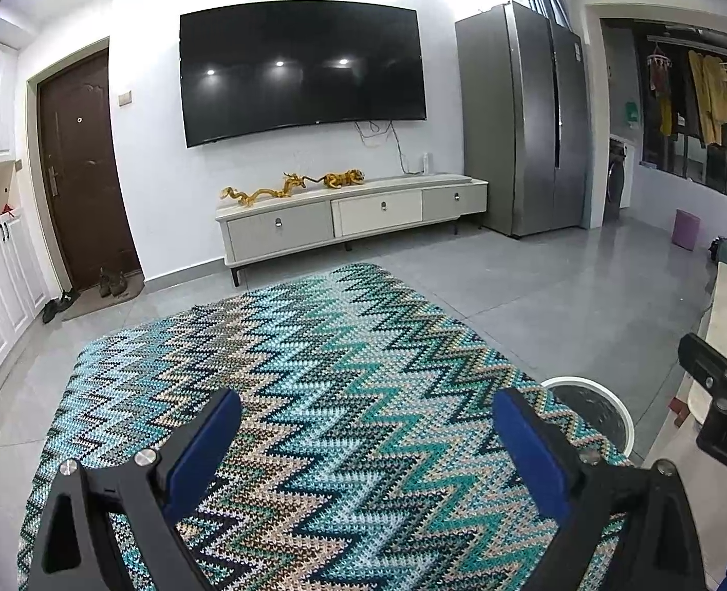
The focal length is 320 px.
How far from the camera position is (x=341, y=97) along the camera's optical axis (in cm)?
166.3

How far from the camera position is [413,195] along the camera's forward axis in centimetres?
190.2

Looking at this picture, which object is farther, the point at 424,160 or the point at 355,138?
the point at 424,160

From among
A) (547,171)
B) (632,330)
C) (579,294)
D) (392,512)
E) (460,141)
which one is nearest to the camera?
(392,512)

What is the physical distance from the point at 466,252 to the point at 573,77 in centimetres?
174.5

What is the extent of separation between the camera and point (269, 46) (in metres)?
1.34

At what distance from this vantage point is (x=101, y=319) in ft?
4.87

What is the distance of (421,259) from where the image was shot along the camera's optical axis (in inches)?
71.16

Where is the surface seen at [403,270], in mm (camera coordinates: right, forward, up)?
(214, 1698, 138)

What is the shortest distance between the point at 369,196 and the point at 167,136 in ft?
4.22

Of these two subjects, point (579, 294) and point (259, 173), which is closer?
point (579, 294)

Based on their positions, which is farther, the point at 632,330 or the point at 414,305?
the point at 632,330

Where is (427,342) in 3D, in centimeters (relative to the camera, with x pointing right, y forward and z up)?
(7.7, 37.0, -5.6)

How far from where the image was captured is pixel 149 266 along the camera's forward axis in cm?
168.6

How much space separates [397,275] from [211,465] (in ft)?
5.23

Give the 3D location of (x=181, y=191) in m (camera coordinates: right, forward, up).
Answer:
(-1.087, 1.581, 0.621)

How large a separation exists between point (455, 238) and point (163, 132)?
2.01 m

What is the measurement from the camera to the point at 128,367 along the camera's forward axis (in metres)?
0.36

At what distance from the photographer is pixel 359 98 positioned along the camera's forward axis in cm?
170.7

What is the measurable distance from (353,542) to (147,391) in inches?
12.15

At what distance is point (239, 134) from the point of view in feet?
5.04

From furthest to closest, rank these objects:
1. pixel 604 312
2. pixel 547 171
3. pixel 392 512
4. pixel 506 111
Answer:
1. pixel 547 171
2. pixel 506 111
3. pixel 604 312
4. pixel 392 512

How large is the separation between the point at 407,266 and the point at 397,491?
156.4 cm
